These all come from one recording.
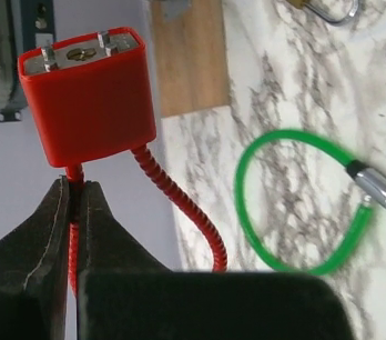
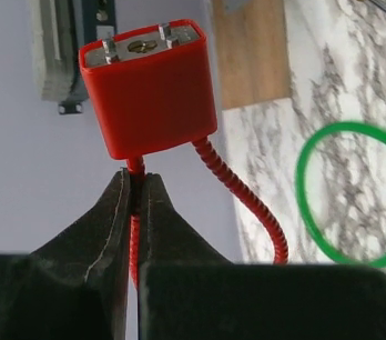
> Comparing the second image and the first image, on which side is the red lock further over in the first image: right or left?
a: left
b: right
a
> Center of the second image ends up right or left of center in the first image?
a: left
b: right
a
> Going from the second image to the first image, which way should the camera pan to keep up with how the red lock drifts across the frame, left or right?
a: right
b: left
b
